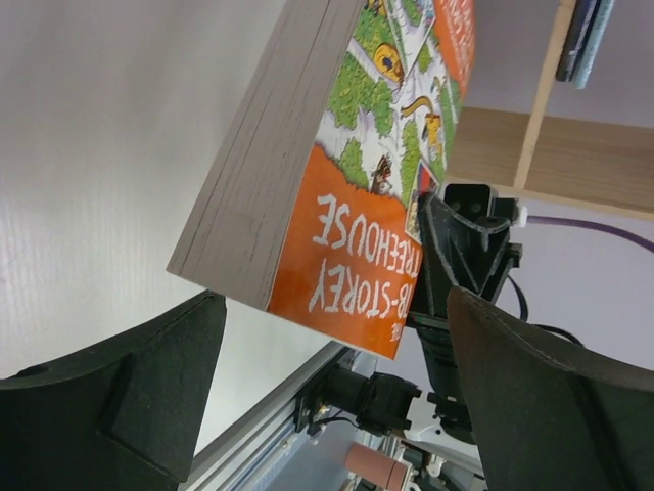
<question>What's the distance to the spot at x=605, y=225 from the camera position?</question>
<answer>Depth: 71.8 centimetres.</answer>
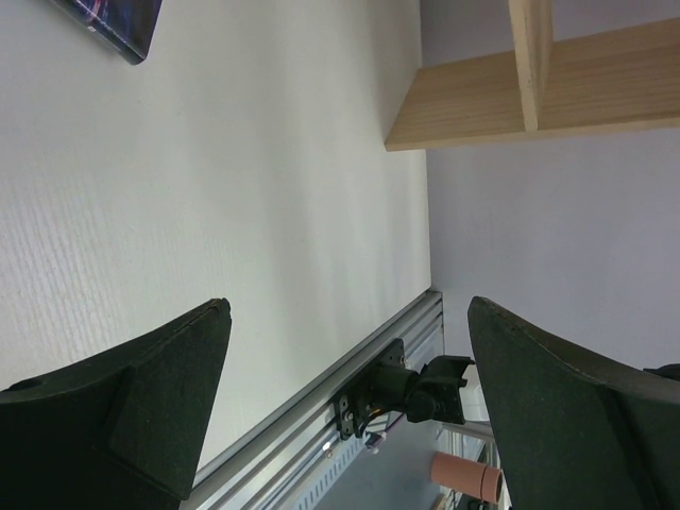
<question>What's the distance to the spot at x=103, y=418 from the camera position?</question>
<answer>Depth: 7.5 centimetres.</answer>
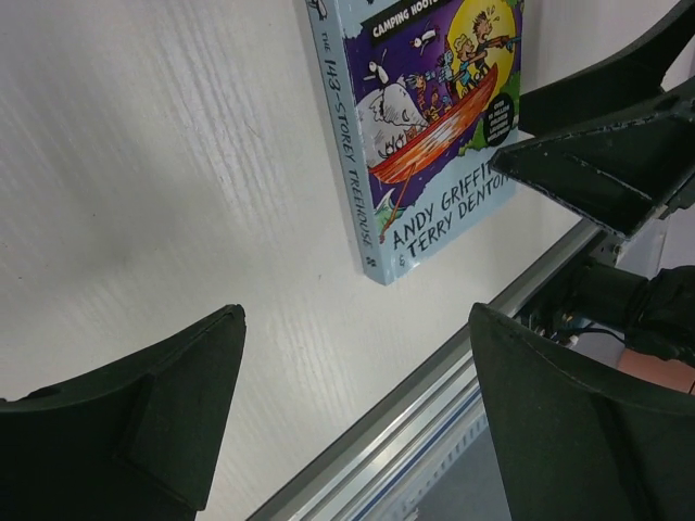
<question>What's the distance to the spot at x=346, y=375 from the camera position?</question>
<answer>Depth: 27.5 centimetres.</answer>
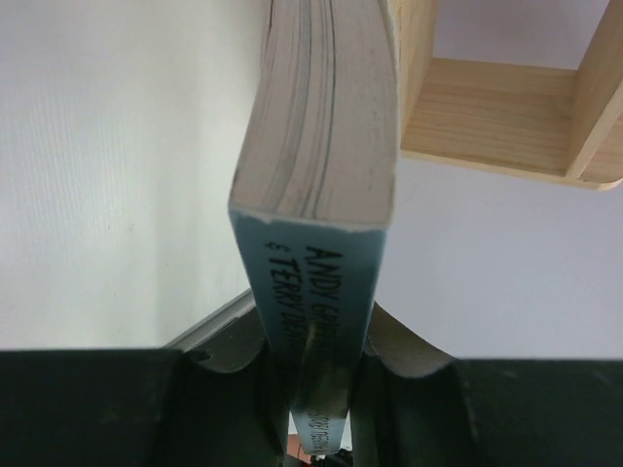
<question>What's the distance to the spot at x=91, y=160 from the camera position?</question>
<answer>Depth: 33.3 centimetres.</answer>
